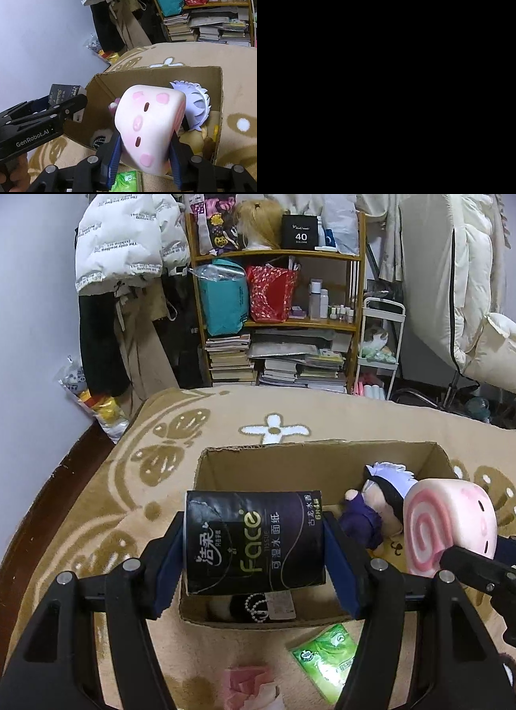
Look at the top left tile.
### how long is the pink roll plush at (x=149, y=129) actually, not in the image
Around 6.9 cm

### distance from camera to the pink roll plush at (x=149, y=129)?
Around 9.7 cm

